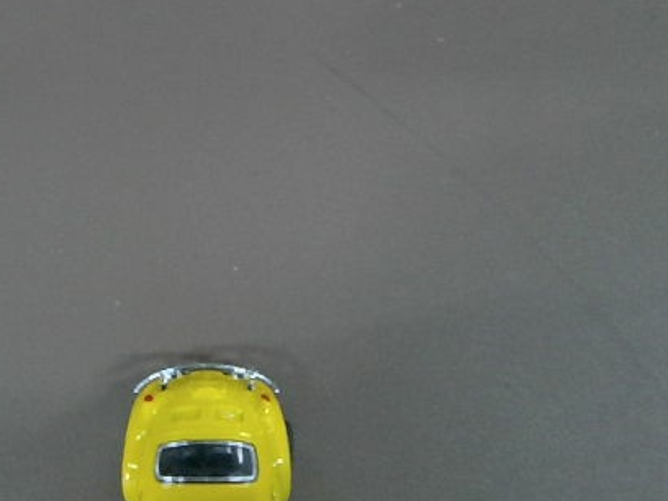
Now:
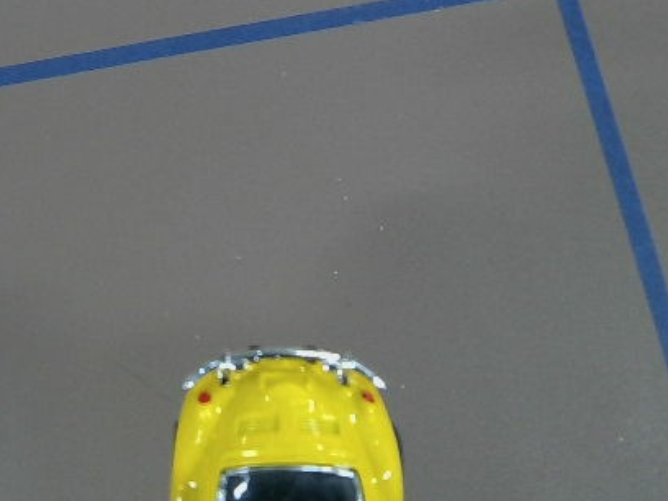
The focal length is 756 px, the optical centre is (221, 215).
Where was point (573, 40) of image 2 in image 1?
out of view
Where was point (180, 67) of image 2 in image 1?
out of view
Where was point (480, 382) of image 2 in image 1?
out of view
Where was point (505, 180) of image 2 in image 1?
out of view
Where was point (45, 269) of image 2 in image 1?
out of view
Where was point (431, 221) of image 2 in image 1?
out of view
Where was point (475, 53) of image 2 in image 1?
out of view
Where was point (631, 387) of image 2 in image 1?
out of view
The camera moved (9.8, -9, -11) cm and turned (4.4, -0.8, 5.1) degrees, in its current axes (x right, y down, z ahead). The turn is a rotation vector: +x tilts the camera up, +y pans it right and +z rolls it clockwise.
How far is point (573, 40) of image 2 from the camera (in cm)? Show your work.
Match in image 1: out of view, so can't triangulate
Depth by eye ≈ 37.0 cm
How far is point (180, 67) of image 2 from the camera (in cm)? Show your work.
Match in image 1: out of view, so can't triangulate
Depth by eye ≈ 37.8 cm
